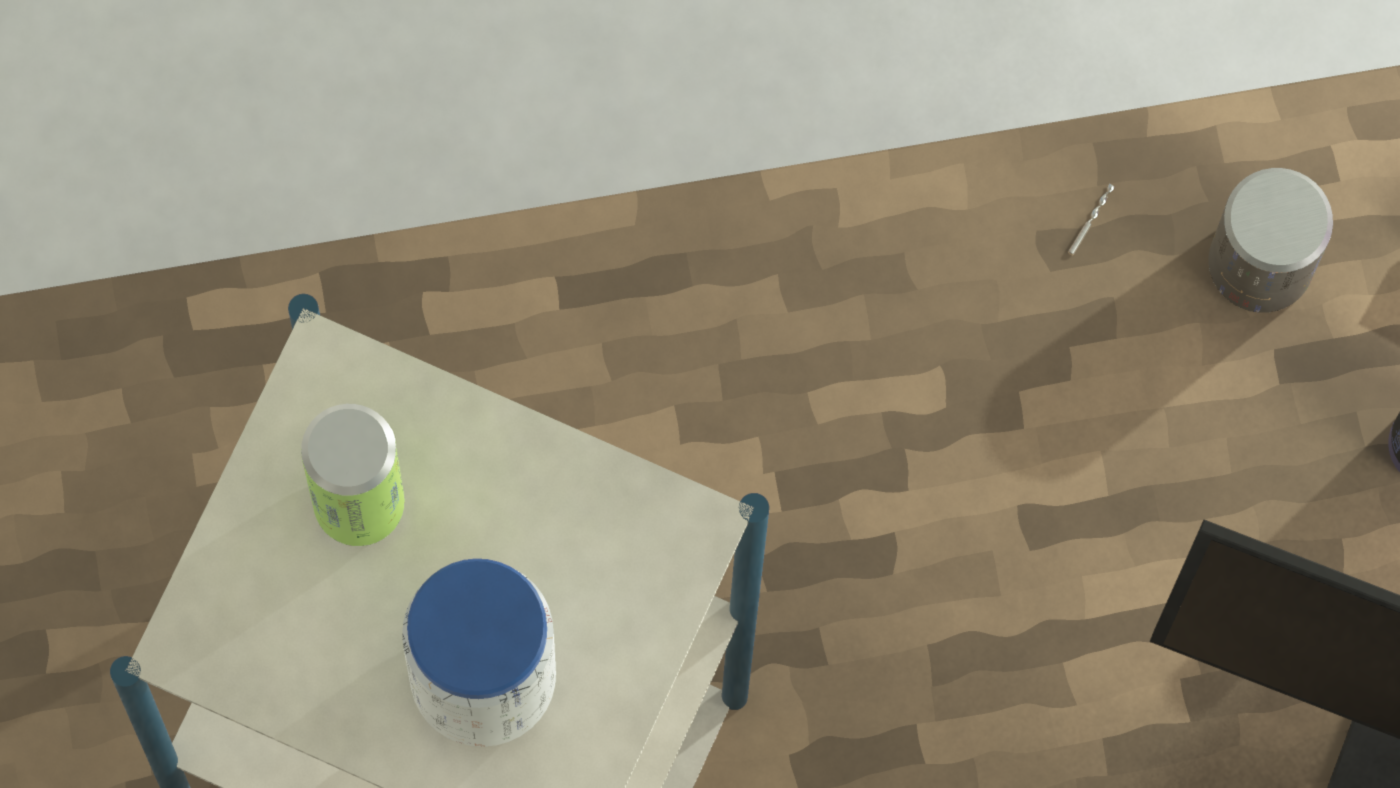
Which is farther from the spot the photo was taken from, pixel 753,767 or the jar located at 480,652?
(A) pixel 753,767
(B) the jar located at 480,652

A

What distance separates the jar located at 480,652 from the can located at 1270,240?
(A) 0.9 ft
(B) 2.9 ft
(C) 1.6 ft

B

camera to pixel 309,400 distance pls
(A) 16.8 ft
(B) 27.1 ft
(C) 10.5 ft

C

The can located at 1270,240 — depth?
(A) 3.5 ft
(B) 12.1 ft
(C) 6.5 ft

B

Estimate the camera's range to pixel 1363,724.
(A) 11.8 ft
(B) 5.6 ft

A

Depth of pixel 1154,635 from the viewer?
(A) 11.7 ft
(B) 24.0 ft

A

